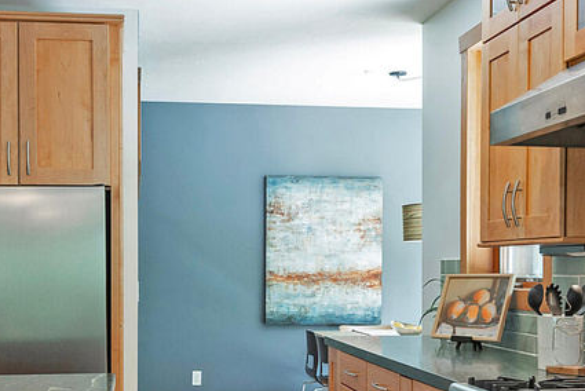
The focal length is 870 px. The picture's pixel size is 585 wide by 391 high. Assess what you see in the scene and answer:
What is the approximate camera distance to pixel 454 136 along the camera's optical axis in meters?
4.29

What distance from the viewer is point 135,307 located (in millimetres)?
4344

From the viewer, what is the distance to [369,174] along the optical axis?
7.31m

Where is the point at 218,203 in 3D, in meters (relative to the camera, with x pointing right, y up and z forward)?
(-0.61, -0.07, 7.05)

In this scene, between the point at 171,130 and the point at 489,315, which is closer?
the point at 489,315

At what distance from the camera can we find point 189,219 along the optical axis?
698cm

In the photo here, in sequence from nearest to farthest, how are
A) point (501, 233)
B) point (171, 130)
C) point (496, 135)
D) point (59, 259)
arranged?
point (496, 135) < point (501, 233) < point (59, 259) < point (171, 130)

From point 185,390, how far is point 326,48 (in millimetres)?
3030

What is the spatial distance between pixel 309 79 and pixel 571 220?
144 inches

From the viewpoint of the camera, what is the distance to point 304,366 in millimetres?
6965

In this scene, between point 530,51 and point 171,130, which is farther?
point 171,130

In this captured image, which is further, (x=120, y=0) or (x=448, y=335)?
(x=120, y=0)

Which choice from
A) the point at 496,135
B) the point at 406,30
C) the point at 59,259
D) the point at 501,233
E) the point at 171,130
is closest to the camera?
the point at 496,135

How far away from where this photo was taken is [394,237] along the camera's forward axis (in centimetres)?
729

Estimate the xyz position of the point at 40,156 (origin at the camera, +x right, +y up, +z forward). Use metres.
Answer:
(-1.16, 0.18, 3.97)

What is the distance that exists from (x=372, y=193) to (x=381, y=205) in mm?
130

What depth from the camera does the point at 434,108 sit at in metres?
4.59

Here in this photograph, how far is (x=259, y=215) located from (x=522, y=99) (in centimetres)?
462

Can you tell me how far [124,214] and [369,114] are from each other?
3.53 m

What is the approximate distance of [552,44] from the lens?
280 centimetres

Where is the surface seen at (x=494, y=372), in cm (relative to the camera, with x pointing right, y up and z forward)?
(67, -59, 288)

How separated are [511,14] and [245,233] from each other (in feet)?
13.9

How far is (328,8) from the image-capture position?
461cm
